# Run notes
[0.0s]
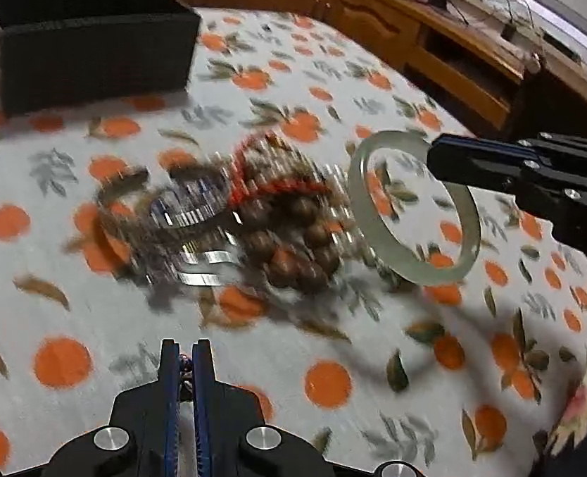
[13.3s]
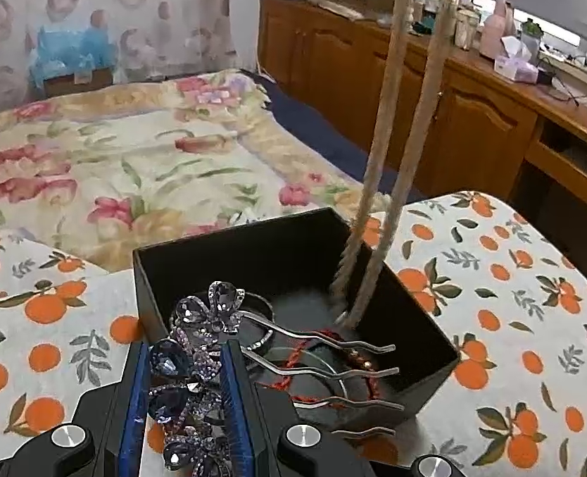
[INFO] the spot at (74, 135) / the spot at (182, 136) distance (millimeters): 286
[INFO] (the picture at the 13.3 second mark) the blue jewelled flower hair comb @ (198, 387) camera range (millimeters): 117
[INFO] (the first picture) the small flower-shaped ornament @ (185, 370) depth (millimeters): 109
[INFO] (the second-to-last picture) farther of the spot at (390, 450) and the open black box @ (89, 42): open black box @ (89, 42)
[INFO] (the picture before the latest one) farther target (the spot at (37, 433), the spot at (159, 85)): spot at (159, 85)
